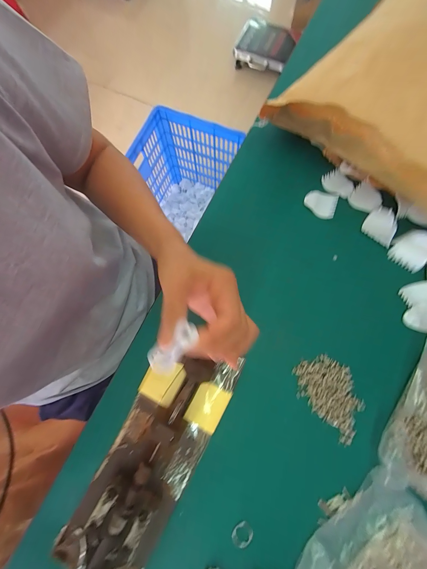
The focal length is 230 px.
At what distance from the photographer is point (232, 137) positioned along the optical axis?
80.0 centimetres

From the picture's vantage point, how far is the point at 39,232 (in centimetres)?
19.2

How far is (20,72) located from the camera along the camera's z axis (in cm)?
19.8

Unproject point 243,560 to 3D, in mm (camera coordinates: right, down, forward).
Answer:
(32, 298, 248)

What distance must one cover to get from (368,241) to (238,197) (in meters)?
0.202

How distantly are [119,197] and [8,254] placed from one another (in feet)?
0.476

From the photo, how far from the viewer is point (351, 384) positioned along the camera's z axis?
0.294m

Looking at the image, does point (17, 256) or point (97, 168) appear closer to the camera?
point (17, 256)

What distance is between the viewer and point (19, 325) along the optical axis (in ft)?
0.662

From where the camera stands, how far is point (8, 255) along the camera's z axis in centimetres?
17.8

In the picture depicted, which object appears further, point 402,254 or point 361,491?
point 402,254

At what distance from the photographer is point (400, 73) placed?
288 mm

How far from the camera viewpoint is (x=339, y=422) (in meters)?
0.280

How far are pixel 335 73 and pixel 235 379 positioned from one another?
0.432m

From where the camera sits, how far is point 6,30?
0.191m

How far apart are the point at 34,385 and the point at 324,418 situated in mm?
333

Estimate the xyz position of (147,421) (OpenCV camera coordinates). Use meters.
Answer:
(-0.081, 0.168, 0.283)

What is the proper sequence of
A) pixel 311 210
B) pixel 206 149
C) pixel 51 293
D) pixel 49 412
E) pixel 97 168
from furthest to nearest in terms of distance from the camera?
1. pixel 206 149
2. pixel 49 412
3. pixel 311 210
4. pixel 97 168
5. pixel 51 293

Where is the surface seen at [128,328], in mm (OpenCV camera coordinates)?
(-146, 75, 396)

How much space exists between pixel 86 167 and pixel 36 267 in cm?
19.4

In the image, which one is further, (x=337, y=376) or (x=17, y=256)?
(x=337, y=376)

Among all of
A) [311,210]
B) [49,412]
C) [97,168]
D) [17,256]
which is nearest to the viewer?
[17,256]

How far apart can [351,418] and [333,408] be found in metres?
0.026
